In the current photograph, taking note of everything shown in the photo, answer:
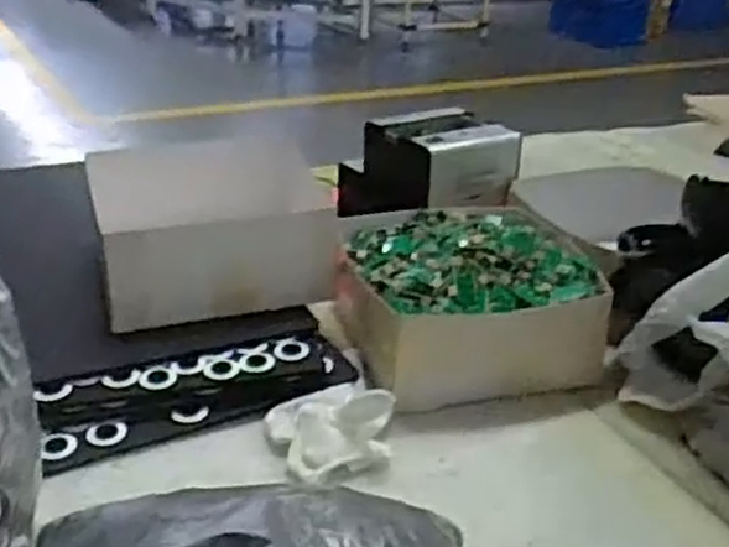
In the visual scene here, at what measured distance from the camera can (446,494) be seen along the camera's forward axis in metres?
0.675

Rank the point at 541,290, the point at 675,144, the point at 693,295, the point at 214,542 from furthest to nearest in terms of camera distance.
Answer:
the point at 675,144
the point at 541,290
the point at 693,295
the point at 214,542

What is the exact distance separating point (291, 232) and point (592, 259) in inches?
10.98

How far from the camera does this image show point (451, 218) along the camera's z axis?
2.935 ft

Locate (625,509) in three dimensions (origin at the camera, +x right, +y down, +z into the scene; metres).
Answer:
(0.195, 0.176, 0.674)

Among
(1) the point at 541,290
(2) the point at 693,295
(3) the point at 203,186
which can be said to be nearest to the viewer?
(2) the point at 693,295

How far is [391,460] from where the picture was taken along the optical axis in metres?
0.702

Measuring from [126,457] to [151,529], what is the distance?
0.672 feet

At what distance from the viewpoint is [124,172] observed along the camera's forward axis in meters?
0.895

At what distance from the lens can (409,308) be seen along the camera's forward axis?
0.754m

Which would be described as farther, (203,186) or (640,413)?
(203,186)

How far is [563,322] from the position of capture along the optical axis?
76.4 cm

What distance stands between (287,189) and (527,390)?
0.357 metres

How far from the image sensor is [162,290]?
779mm

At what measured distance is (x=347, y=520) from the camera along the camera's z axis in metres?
0.503

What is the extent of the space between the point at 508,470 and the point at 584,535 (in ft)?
0.272

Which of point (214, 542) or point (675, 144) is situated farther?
point (675, 144)

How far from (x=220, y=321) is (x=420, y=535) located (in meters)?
0.345

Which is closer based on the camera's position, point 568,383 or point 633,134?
point 568,383

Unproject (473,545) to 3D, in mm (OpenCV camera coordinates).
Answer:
(76, 189, 633)

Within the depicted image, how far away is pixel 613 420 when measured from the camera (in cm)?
75.8

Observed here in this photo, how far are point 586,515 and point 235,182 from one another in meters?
0.497

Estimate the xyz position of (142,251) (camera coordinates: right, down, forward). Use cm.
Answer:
(-18.0, -1.8, 74.9)
